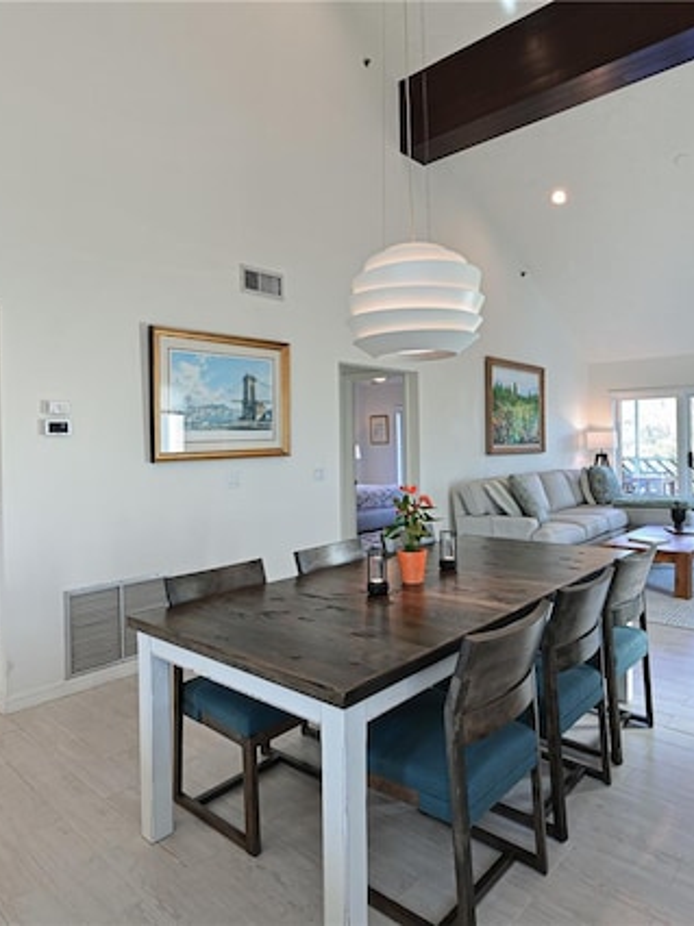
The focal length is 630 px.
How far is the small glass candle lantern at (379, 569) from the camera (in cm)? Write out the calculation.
Opposite edges: (377, 546), (378, 597)
Physical size ≈ 19.8 cm
Size in pixels = √((378 − 377)² + (597 − 546)²) = 51 px
Depth = focal length × physical size / size in pixels = 630 × 19.8 / 51 = 244.6 cm
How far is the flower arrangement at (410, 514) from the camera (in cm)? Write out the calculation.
Opposite edges: (410, 485), (410, 550)
Physical size ≈ 26.3 cm
Size in pixels = 550 − 485 = 65 px
Depth = focal length × physical size / size in pixels = 630 × 26.3 / 65 = 254.9 cm
